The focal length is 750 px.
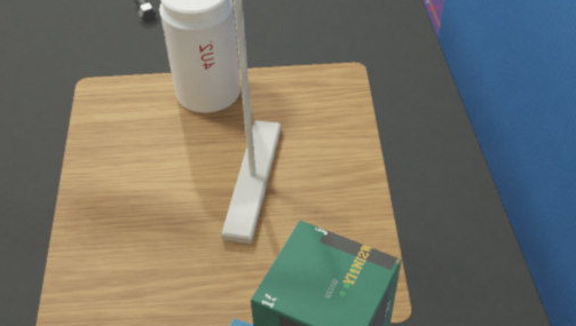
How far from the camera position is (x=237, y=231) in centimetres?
73.5

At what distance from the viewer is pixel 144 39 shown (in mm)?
952

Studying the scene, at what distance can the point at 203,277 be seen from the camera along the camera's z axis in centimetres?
71.4

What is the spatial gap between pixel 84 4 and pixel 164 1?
281 mm

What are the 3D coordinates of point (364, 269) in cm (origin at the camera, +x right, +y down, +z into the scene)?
(4.9, 6.8, 47.6)

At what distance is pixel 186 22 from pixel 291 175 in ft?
0.628

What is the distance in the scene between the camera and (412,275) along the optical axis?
2.335 feet

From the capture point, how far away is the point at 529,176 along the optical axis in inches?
49.03

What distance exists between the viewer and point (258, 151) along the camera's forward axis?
0.805 metres

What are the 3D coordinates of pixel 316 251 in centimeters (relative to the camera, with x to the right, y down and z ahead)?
(1.9, 5.8, 48.6)

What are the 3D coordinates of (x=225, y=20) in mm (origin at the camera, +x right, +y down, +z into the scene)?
(-65, -146, 777)

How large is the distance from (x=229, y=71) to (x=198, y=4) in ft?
0.304

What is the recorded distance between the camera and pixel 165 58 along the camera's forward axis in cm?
92.6

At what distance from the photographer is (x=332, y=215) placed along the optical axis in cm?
76.1

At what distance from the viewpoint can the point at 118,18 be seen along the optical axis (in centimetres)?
98.0
